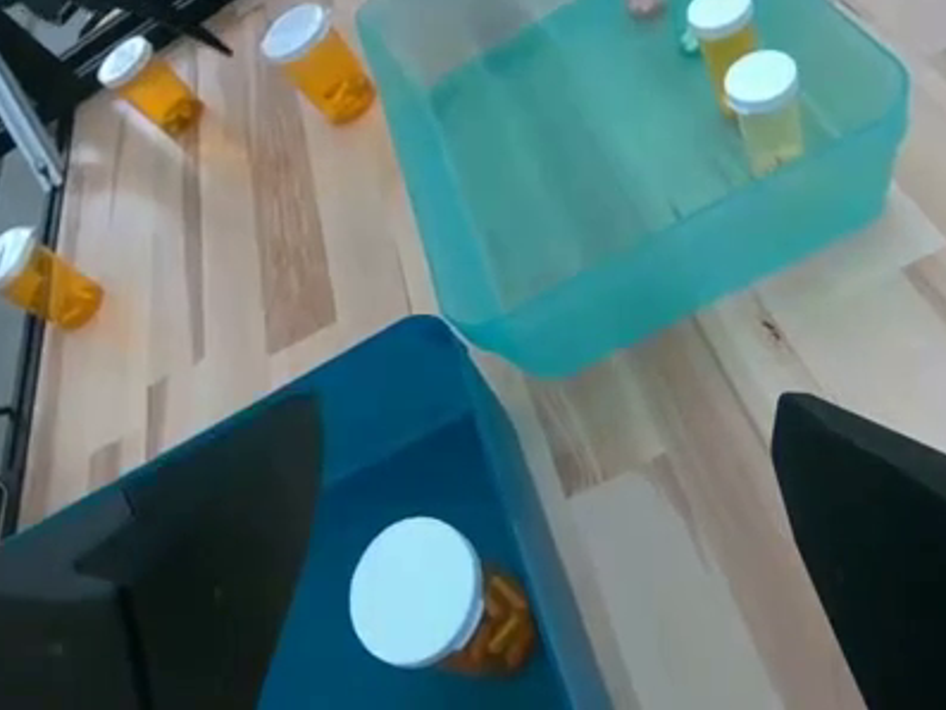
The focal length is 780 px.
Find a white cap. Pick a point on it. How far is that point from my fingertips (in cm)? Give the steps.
Where the fingertips would meet: at (547, 429), depth ~ 10.9 cm
White cap: at (418, 580), depth ~ 24.8 cm
Ahead = object depth - fingertip depth = 24.8 - 10.9 = 13.9 cm
Right of the fingertips ~ -2.8 cm
Down from the fingertips ~ 7.2 cm
Straight-line distance = sqrt(ahead**2 + right**2 + down**2) = sqrt(13.9**2 + (-2.8)**2 + 7.2**2) = 15.9 cm
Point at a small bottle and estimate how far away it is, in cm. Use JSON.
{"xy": [761, 84], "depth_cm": 29.5}
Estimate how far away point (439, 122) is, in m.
0.472
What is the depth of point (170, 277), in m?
0.519
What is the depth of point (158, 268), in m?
0.530
